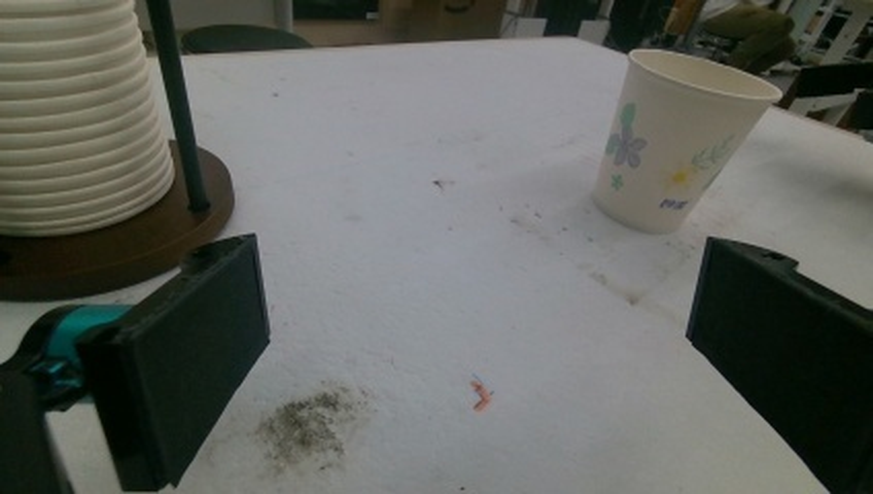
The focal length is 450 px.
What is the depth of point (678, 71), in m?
0.24
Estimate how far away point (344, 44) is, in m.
2.62
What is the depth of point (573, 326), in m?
0.18
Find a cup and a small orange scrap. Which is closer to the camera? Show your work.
Cup: at (680, 140), depth ~ 20.8 cm
Small orange scrap: at (480, 392), depth ~ 14.5 cm
Comparison: 14.5 < 20.8
Answer: small orange scrap
